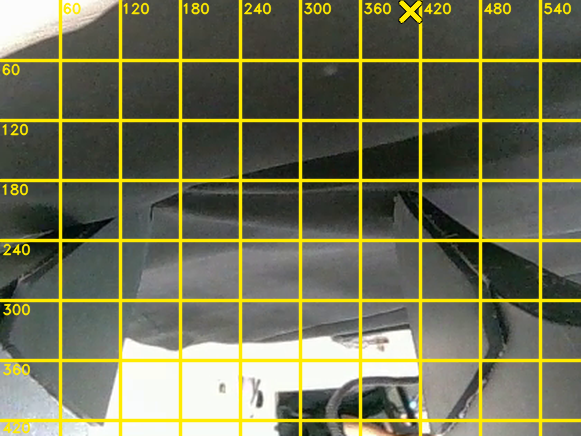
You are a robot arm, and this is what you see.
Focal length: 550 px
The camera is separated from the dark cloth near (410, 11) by 8.3 centimeters.
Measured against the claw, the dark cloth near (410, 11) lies right.
